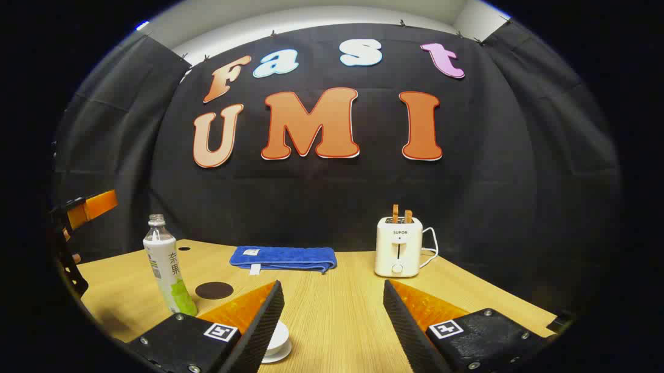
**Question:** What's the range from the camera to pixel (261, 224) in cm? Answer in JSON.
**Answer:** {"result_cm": 74.0}

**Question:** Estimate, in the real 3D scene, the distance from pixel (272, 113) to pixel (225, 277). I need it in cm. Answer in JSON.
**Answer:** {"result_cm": 71.3}

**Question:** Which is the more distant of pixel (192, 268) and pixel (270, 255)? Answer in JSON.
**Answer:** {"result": "pixel (270, 255)"}

